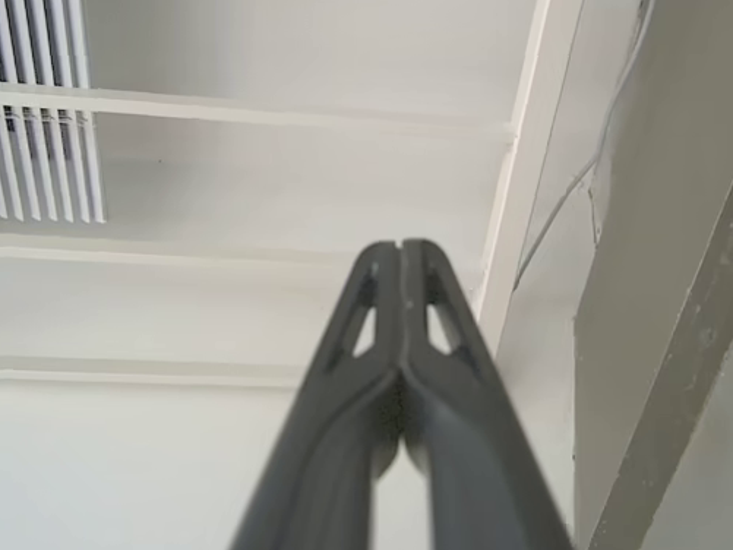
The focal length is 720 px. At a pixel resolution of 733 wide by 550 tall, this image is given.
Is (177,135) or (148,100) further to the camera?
(177,135)

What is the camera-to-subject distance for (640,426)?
87.9 centimetres

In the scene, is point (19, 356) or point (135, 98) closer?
point (135, 98)

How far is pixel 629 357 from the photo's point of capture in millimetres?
905

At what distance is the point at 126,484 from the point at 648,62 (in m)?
0.885

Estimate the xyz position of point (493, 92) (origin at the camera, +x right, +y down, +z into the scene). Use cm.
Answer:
(18.7, -26.5, 102.2)

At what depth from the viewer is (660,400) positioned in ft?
2.808

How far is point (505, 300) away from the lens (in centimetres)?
93.3

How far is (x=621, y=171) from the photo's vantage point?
947 mm

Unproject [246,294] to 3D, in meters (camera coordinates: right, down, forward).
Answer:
(-0.173, 0.028, 1.052)

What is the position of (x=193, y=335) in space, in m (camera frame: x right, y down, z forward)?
(-0.244, 0.085, 1.037)

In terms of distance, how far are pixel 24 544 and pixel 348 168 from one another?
67.2cm

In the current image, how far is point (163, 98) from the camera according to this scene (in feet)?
2.485

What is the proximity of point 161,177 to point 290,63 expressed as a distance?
258mm

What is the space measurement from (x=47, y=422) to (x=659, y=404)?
2.628ft

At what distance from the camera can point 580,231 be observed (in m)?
1.104

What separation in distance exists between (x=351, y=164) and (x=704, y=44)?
20.01 inches

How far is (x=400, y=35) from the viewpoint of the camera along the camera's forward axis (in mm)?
974

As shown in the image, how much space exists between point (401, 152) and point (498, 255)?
25.5 centimetres

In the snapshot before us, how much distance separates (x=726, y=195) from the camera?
2.289ft
